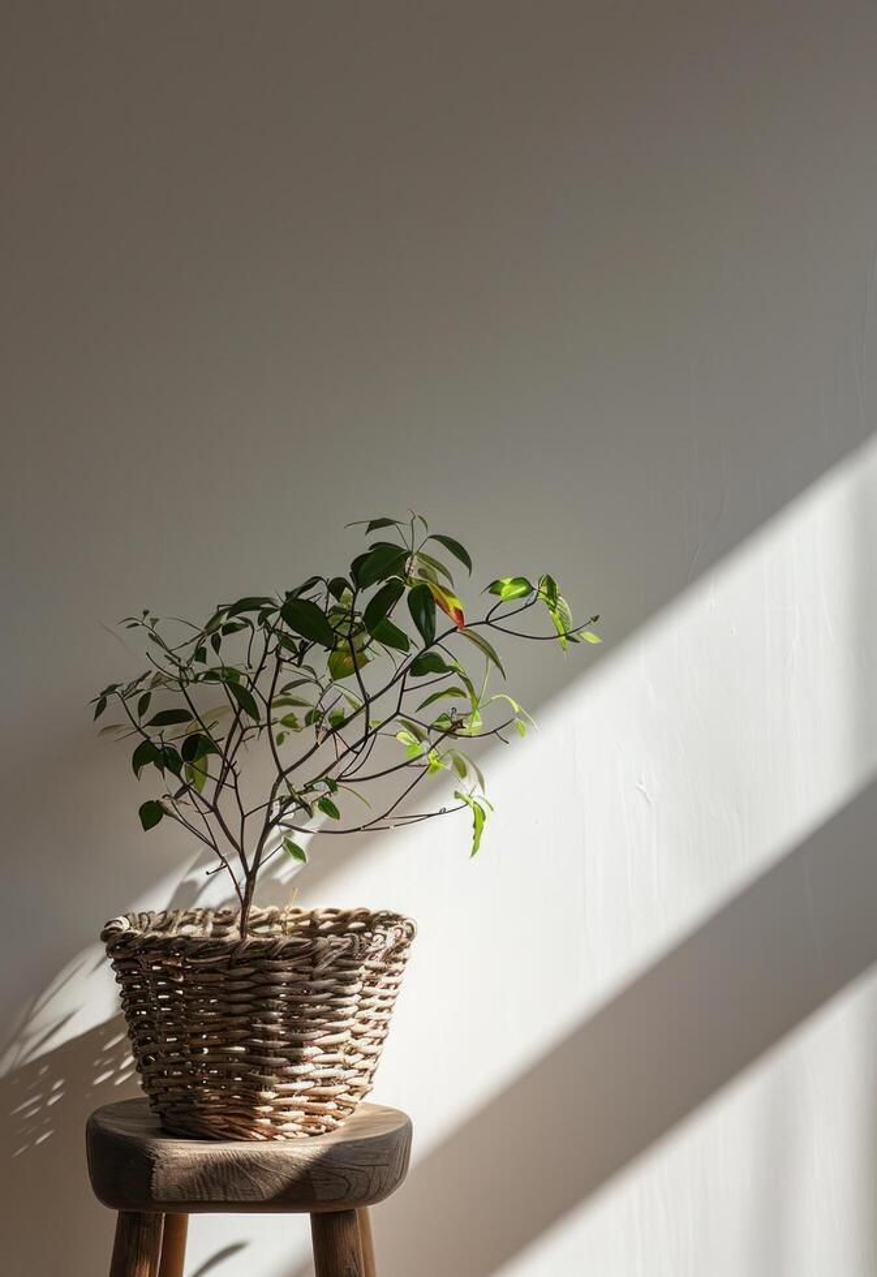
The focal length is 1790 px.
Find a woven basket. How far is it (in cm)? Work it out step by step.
Location: (257, 1015)
Edges: (129, 1023), (392, 1005)
Span in pixels = √((392 - 129)² + (1023 - 1005)²) = 264 px
Physical span ≈ 22.4 cm
Distance from the camera = focal length × physical span / span in pixels = 1790 × 22.4 / 264 = 151.9 cm
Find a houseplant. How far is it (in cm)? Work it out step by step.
Location: (270, 786)
Edges: (192, 1130), (411, 515)
Span in pixels = √((411 - 192)² + (1130 - 515)²) = 653 px
Physical span ≈ 59.0 cm
Distance from the camera = focal length × physical span / span in pixels = 1790 × 59.0 / 653 = 161.7 cm
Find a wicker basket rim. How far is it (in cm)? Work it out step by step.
Location: (257, 931)
Edges: (100, 933), (413, 923)
Span in pixels = √((413 - 100)² + (933 - 923)²) = 313 px
Physical span ≈ 28.9 cm
Distance from the camera = focal length × physical span / span in pixels = 1790 × 28.9 / 313 = 165.3 cm
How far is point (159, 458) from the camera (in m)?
1.779
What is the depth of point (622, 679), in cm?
176.7
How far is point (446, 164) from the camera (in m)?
1.806
